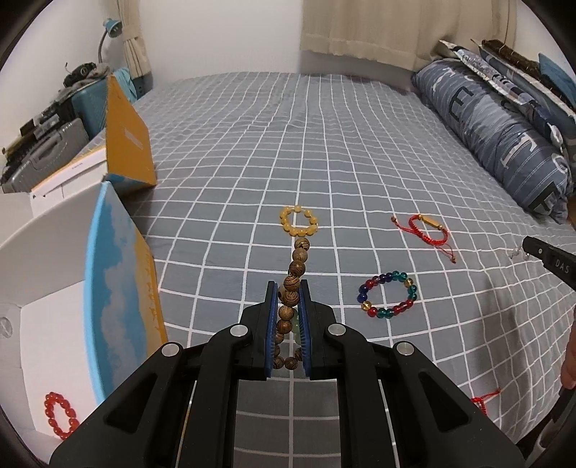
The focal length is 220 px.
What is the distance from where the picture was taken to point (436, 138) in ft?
1.932

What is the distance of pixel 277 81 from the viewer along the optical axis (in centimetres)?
80.9

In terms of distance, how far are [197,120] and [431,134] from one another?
801mm

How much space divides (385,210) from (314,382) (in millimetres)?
260

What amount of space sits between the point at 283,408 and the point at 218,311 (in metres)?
0.113

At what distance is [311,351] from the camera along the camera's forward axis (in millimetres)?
68

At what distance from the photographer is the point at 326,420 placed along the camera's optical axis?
0.138 m

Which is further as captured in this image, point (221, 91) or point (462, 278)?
point (221, 91)

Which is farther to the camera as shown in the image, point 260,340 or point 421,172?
point 421,172

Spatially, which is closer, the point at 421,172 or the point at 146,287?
the point at 146,287

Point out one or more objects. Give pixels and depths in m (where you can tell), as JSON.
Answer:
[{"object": "red bead bracelet", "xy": [60, 419]}, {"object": "box", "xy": [122, 274], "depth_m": 0.140}, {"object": "red cord bracelet", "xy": [428, 230]}, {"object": "wooden bead bracelet", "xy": [293, 277]}, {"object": "yellow bead bracelet", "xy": [299, 220]}, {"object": "glass bead bracelet", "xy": [388, 296]}]

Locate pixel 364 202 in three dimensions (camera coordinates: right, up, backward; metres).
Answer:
(0.121, 0.054, -0.327)

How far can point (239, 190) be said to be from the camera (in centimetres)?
33.8

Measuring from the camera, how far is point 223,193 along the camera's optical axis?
1.088ft

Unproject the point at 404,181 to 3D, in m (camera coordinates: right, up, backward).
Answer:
(0.232, 0.108, -0.381)

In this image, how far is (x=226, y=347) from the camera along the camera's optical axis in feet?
0.215

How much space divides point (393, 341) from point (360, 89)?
974mm

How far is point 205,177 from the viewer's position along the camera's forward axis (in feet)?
1.197
